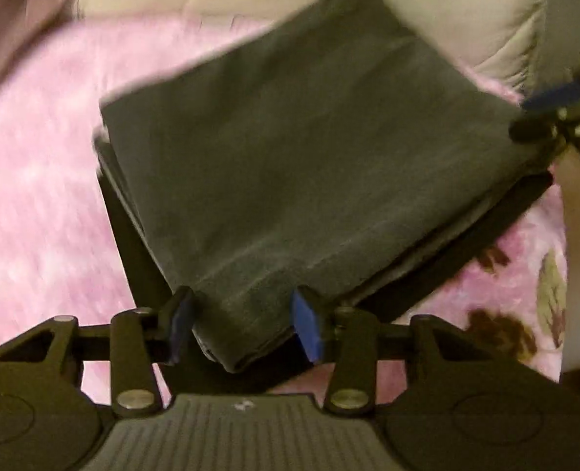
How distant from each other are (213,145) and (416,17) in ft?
0.974

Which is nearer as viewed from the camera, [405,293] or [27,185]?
[405,293]

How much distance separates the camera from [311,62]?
0.268 m

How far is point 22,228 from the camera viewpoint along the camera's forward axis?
0.262m

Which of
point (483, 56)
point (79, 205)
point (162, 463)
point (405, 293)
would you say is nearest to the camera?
point (162, 463)

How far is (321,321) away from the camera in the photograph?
0.353ft

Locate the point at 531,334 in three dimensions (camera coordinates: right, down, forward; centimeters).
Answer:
(16.9, 7.1, 20.7)

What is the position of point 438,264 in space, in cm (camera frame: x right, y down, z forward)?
(9.4, 1.9, 21.8)

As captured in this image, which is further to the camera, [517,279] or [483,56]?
[483,56]

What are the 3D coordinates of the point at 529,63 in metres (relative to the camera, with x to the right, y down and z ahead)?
(0.297, -0.196, 0.337)

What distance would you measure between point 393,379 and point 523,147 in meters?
0.183

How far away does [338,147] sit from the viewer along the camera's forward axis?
0.743 feet

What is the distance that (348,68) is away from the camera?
26.5 cm

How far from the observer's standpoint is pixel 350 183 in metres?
0.209

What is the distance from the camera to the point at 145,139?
227 mm

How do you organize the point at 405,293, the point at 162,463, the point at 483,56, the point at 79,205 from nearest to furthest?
1. the point at 162,463
2. the point at 405,293
3. the point at 79,205
4. the point at 483,56

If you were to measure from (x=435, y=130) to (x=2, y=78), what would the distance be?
0.575 metres

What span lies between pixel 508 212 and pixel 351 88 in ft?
0.492

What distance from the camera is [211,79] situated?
0.778ft

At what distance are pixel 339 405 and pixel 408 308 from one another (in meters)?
0.160

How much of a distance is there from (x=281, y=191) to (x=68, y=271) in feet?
0.578

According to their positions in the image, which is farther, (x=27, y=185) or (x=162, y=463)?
(x=27, y=185)

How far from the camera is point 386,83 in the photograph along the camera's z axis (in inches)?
10.22
